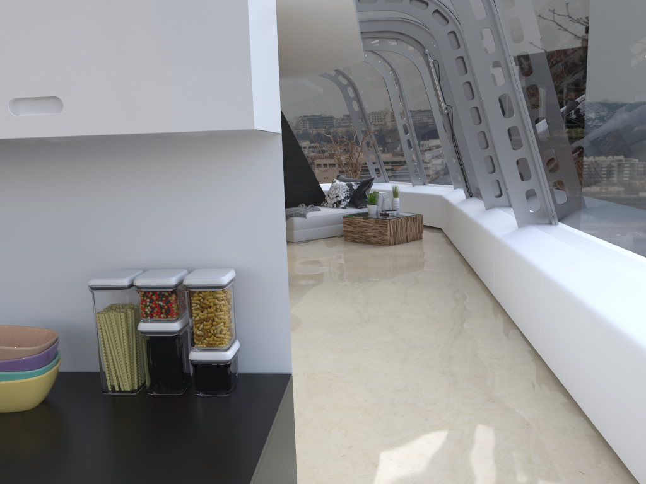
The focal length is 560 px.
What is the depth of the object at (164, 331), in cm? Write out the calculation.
Edges: (96, 331), (235, 331)
Real size ~ 36.8 cm
Apparent size = 235 - 96 = 139 px
Distance from the camera = focal length * real size / apparent size = 560 * 36.8 / 139 = 148.3 cm
